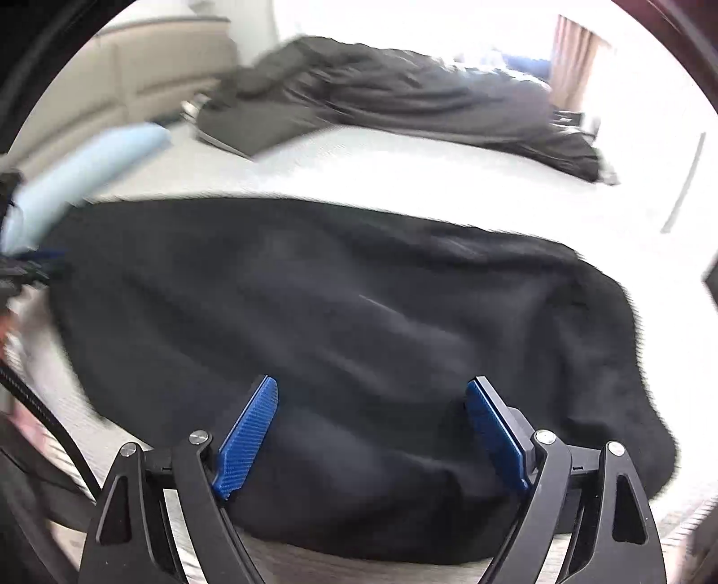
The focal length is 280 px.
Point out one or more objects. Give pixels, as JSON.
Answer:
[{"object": "beige headboard", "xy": [144, 68]}]

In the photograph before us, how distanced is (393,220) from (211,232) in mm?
238

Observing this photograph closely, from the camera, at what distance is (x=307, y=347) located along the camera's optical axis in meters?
0.206

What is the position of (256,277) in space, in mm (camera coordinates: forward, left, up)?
(261, 111, 28)

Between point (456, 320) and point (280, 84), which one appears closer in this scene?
point (456, 320)

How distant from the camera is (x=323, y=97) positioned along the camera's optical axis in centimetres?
78.5

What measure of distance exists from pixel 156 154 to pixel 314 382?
3.414 feet

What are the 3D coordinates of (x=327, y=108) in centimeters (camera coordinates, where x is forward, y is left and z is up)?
(79.0, 14.1, 69.2)

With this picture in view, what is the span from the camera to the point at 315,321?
0.736ft

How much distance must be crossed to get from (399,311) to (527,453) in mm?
179

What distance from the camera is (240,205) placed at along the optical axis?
14.09 inches

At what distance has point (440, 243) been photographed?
0.295 metres

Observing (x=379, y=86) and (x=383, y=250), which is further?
(x=379, y=86)

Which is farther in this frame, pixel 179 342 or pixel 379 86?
pixel 379 86

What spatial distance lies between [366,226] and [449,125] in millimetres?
789

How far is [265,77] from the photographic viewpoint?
0.792 metres

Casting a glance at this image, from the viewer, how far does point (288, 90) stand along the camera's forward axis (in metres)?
0.785

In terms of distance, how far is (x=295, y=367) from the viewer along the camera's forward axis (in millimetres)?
195
